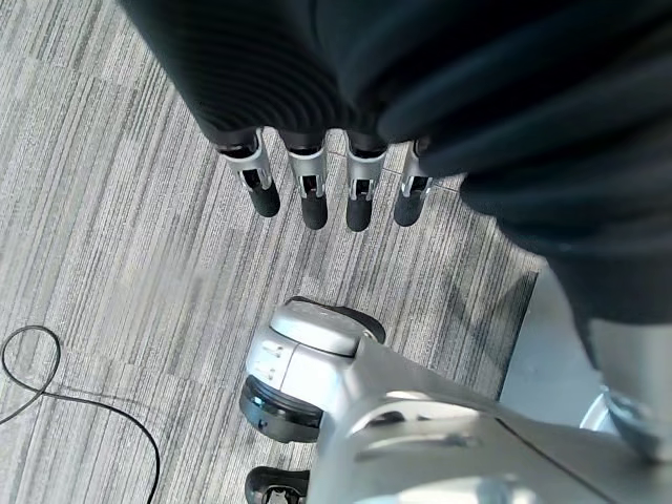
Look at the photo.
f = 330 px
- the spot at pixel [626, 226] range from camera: 7cm
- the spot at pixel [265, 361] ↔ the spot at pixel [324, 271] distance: 30cm
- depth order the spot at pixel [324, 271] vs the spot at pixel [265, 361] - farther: The spot at pixel [324, 271]
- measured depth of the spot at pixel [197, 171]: 53cm
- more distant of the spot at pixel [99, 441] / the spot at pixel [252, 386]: The spot at pixel [99, 441]
